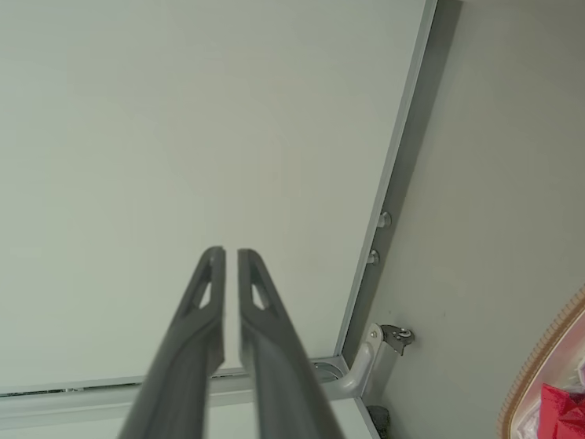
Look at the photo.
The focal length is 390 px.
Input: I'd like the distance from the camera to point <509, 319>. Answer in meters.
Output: approximately 0.597 m
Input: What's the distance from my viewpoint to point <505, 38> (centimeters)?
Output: approximately 58.9 cm
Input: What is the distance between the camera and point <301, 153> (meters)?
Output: approximately 0.689 m
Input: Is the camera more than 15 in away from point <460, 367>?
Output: yes
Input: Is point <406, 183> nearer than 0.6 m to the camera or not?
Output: no
